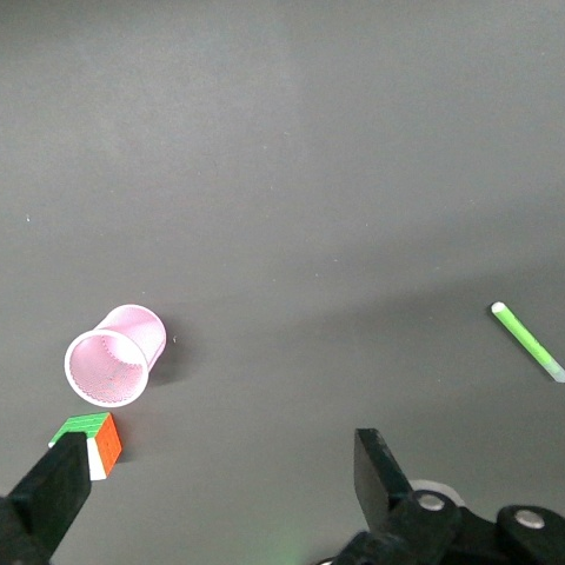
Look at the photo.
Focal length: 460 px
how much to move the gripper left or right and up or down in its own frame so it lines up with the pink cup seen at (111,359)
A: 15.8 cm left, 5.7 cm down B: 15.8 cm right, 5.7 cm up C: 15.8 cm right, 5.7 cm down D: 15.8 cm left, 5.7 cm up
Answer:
A
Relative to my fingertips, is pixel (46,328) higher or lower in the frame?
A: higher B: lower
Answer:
A
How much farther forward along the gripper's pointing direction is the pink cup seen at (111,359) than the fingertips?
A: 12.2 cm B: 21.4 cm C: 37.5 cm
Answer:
C
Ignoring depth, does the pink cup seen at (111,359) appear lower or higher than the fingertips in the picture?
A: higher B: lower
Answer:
A
